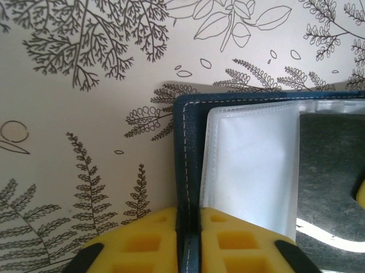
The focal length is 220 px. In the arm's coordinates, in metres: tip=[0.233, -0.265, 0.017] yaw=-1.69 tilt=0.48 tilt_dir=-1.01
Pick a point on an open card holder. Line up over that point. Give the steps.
Open card holder: pixel (185, 142)
Going straight down, the gripper lands at: (188, 217)
Offset right in the image ≈ -0.002 m
Offset up in the image ≈ 0.033 m
Image right, in the arm's axes = (cos(yaw), sin(yaw)) = (cos(-1.69), sin(-1.69)) = (-0.119, -0.993)
Image up, in the arm's axes = (-sin(yaw), cos(yaw)) = (0.993, -0.119)
Move = offset right · image right + offset up · image up = -0.002 · (-0.119, -0.993) + 0.033 · (0.993, -0.119) = (0.033, -0.002) m
Target = tip + move = (0.233, -0.265) + (0.033, -0.002) = (0.266, -0.267) m
Distance to move = √(0.033² + (-0.002)²) = 0.033 m
Already lined up (within 0.02 m)? 0.033 ≥ 0.02, so no
